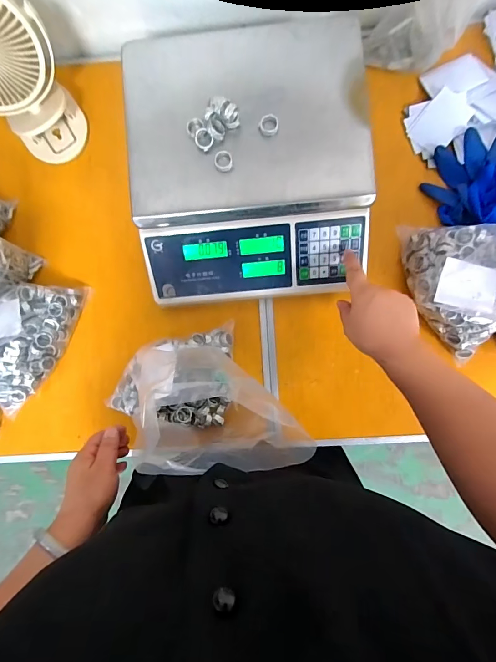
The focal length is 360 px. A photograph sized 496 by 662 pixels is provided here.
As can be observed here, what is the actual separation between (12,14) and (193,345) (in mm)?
433

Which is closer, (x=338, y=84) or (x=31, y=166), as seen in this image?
(x=338, y=84)

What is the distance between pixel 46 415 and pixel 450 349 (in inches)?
23.04

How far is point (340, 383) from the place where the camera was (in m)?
0.513

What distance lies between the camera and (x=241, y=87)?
42.5 centimetres

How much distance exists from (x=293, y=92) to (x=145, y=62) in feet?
0.588

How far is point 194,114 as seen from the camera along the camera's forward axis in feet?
1.389

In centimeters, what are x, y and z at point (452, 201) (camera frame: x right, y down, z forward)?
(28.5, -18.1, 50.0)

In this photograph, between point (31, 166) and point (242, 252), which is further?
point (31, 166)

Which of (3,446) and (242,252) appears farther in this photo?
(3,446)

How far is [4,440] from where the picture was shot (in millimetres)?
522

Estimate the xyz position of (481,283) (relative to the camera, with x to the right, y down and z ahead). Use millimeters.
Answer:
(282, -57, 433)

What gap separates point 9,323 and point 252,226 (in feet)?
1.121

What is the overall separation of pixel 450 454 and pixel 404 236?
1.030 feet

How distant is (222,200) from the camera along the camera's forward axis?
16.86 inches

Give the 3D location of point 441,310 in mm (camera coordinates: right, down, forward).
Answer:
(244, -26, 452)

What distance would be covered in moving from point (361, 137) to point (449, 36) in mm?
161

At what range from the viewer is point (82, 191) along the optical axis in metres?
0.541

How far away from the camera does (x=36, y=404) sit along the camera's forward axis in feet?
1.712

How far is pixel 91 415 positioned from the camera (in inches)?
20.60

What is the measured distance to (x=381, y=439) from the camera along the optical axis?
1.650ft
